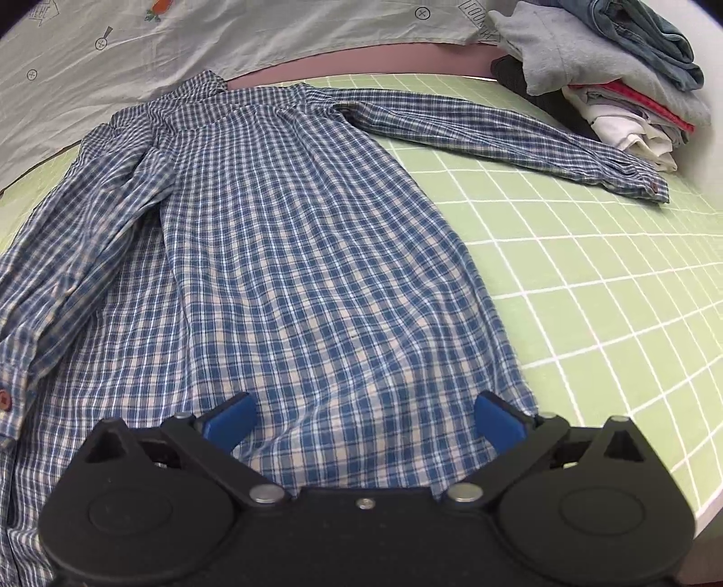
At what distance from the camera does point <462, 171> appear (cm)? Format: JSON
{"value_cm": 27.2}

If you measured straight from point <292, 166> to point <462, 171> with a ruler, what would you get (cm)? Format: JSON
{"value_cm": 14.9}

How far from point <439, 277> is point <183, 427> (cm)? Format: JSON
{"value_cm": 14.7}

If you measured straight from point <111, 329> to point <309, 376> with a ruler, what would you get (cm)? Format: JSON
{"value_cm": 13.7}

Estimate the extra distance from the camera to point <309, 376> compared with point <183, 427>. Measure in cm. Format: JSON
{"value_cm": 7.9}

